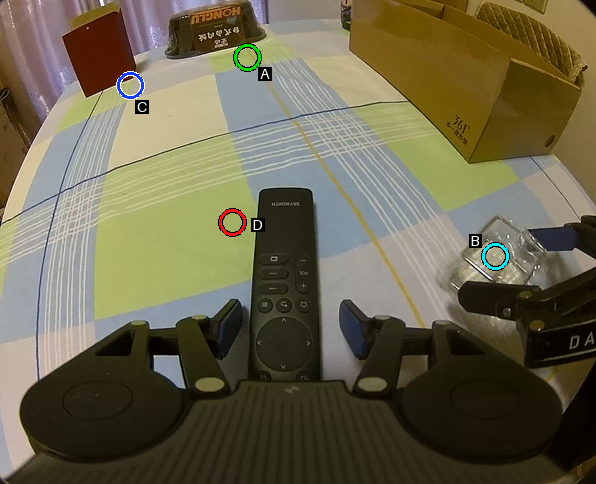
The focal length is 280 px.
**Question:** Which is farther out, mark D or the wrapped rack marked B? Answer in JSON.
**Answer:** {"result": "mark D"}

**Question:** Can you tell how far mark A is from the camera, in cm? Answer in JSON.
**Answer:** {"result_cm": 39.4}

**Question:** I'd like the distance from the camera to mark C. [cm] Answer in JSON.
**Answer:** {"result_cm": 37.1}

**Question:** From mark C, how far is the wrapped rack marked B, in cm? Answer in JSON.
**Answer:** {"result_cm": 54.7}

